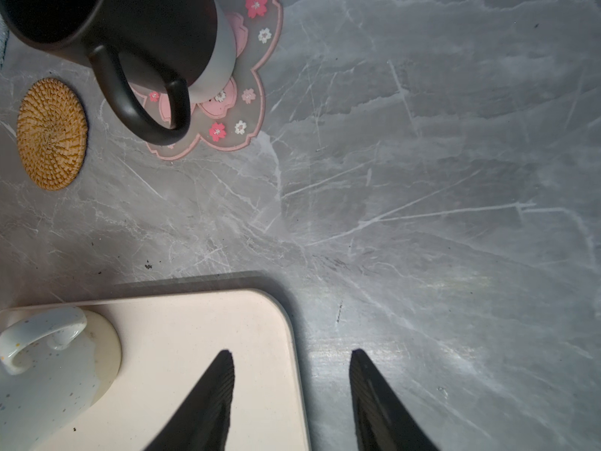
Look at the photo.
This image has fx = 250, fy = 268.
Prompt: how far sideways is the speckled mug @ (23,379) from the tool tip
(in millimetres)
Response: 179 to the left

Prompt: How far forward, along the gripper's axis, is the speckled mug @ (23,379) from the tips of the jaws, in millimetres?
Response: 46

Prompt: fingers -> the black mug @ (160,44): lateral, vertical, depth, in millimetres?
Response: 67 to the left, 104 up, 99 forward

